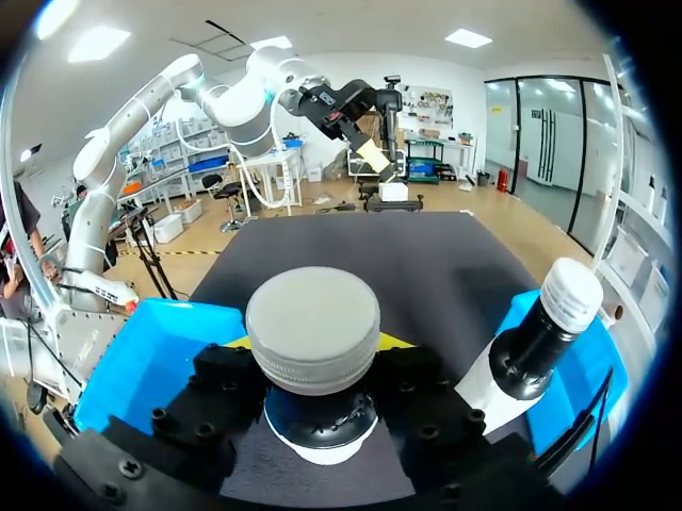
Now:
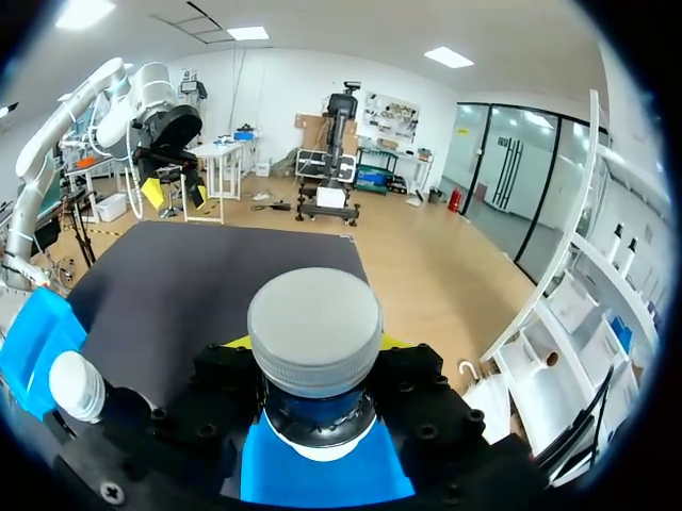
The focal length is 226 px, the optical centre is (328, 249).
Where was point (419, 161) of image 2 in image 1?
[462, 146]
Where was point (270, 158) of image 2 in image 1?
[319, 162]
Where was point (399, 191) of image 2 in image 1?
[449, 178]
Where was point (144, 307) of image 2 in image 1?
hidden
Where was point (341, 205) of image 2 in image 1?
[405, 198]
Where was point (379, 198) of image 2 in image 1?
[433, 188]
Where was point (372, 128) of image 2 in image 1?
[412, 119]
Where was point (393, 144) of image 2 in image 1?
[435, 132]
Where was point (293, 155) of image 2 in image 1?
[342, 157]
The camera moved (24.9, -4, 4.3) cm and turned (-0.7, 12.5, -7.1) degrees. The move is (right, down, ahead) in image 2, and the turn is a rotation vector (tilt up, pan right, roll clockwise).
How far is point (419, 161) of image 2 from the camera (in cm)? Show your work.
Match in image 1: (462, 146)
Lens distortion: too large to triangulate
Depth by eye ≈ 386.6 cm
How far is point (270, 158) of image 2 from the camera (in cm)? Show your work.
Match in image 1: (319, 162)
Lens distortion: too large to triangulate
Depth by eye ≈ 376.8 cm
